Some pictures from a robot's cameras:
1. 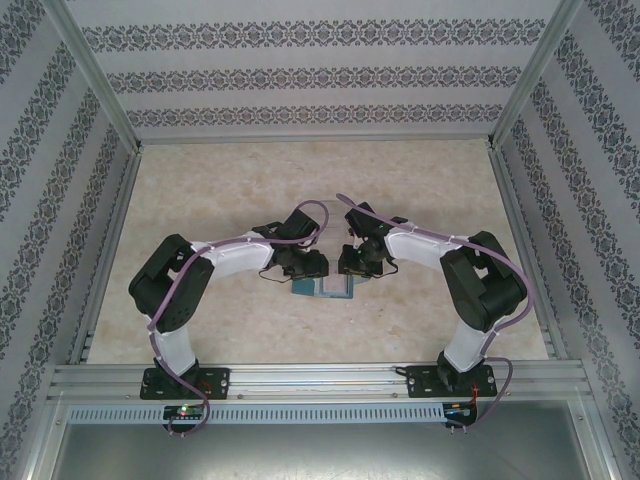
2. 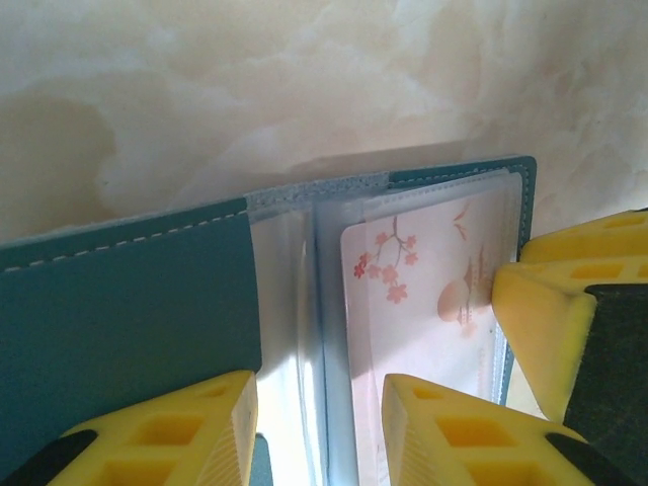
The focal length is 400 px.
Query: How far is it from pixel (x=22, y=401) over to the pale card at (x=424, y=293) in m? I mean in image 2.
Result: 0.089
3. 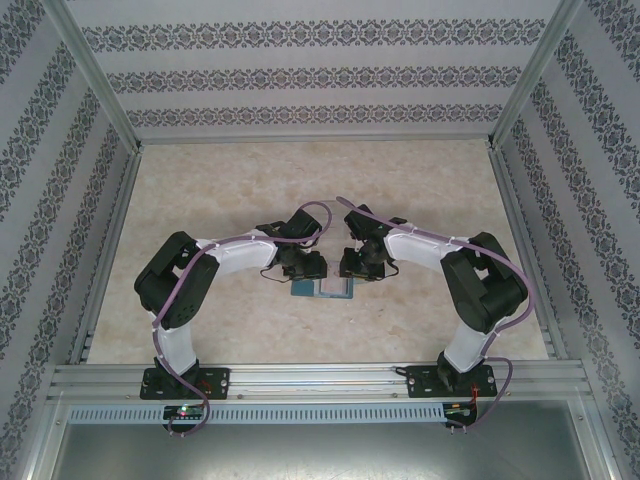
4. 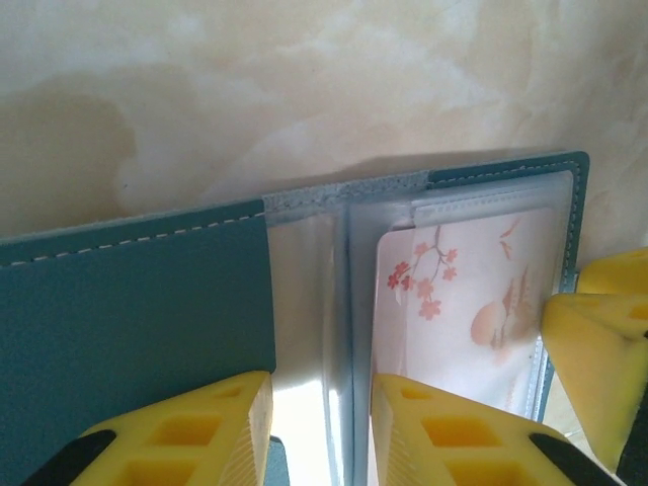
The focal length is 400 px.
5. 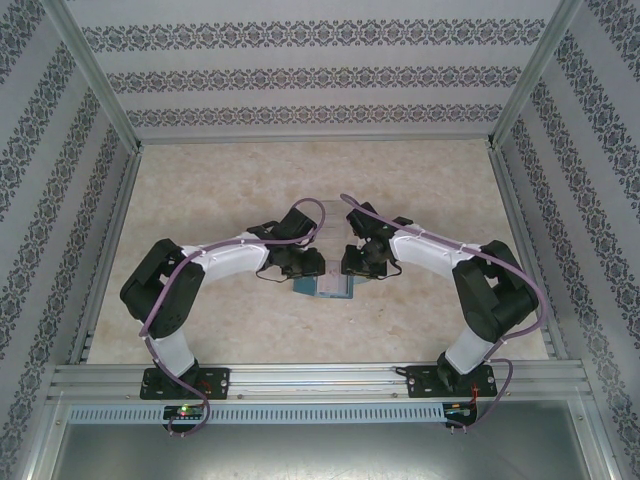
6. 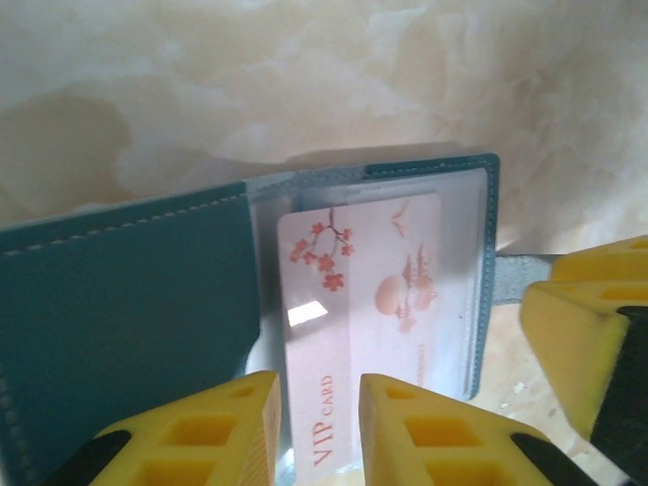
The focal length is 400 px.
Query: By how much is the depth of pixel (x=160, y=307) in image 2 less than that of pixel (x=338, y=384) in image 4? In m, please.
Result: 0.022
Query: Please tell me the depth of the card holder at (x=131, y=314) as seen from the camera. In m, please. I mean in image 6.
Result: 0.077
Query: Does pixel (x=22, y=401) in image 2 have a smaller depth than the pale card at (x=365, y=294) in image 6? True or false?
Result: True.
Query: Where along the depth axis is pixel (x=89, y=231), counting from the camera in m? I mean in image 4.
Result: 0.068
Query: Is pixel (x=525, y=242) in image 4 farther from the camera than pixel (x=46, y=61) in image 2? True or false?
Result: True.
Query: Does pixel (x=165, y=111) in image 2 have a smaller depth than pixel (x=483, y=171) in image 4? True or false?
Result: True.
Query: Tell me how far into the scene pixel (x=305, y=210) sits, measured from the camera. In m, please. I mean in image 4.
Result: 0.086
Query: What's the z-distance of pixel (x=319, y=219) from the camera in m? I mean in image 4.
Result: 0.088
